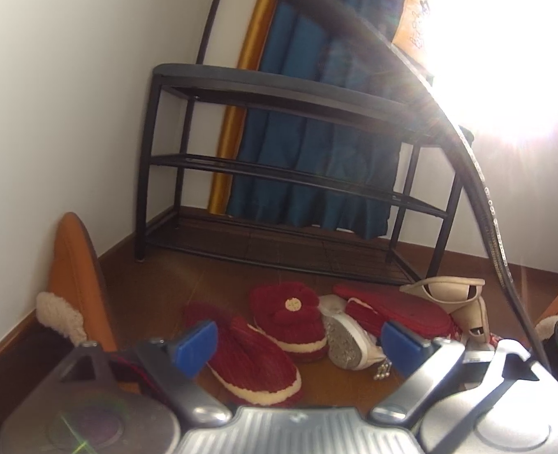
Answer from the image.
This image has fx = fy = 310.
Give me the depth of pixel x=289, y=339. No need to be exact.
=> 48cm.
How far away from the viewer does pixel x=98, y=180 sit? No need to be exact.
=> 51cm.
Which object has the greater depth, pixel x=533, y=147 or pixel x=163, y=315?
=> Pixel x=533, y=147.
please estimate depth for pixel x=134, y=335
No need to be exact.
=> 46cm.
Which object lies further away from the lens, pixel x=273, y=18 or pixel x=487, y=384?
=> Pixel x=273, y=18.
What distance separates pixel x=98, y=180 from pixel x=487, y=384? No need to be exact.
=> 62cm.
